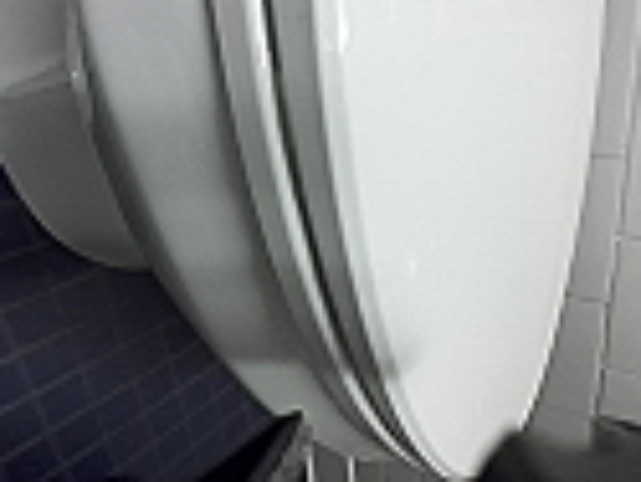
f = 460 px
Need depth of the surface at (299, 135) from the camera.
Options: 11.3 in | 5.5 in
5.5 in
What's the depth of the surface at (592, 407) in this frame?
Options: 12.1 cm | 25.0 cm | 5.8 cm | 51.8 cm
51.8 cm
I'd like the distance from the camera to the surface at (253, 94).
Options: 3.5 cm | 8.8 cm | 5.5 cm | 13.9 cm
13.9 cm
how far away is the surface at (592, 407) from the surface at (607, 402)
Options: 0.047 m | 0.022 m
0.022 m
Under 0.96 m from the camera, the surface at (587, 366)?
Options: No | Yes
Yes
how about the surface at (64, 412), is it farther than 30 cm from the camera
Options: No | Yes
Yes
